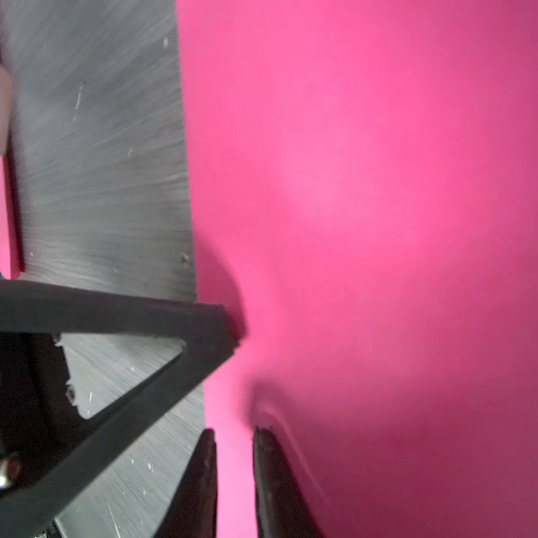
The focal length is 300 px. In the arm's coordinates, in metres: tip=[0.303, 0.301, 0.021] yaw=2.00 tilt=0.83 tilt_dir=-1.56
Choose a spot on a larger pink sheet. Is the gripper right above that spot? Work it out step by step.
Larger pink sheet: pixel (397, 131)
Where the gripper would land: (256, 435)
Error right in the image ≈ 0.037 m
Error up in the image ≈ 0.081 m
Image right, in the arm's axes = (cos(yaw), sin(yaw)) = (cos(2.00), sin(2.00)) = (-0.416, 0.909)
Image up, in the arm's axes = (-sin(yaw), cos(yaw)) = (-0.909, -0.416)
Move = error right × image right + error up × image up = 0.037 × (-0.416, 0.909) + 0.081 × (-0.909, -0.416) = (-0.089, 0.000) m
New position = tip + move = (0.303, 0.301) + (-0.089, 0.000) = (0.214, 0.301) m
Length of the move = √((-0.089)² + 0.000²) = 0.089 m
Lined up (within 0.02 m)? 0.089 ≥ 0.02, so no
